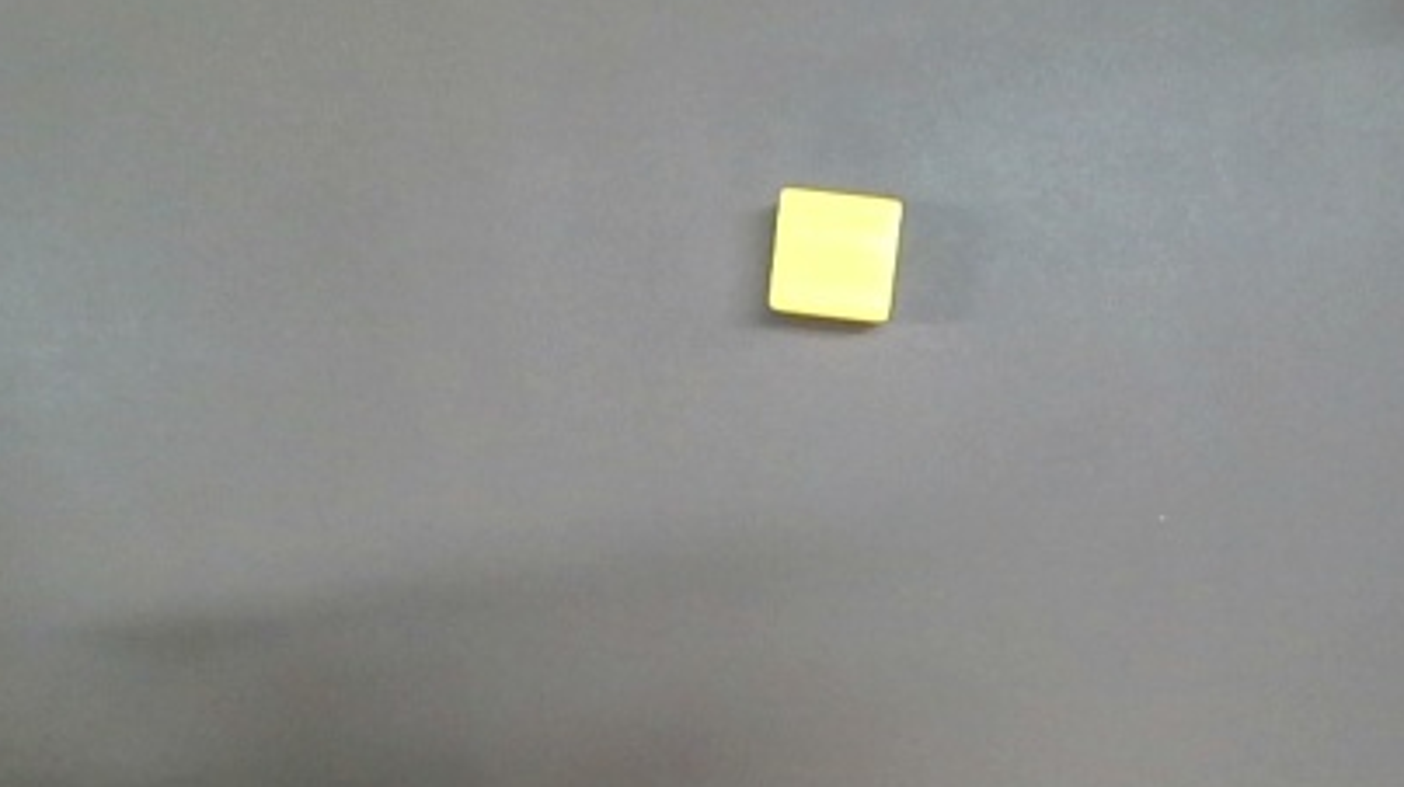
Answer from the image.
Ignore everything else; how wide is the yellow block at pixel (830, 242)? Roughly is fine. Write numbers in words.
forty-nine millimetres

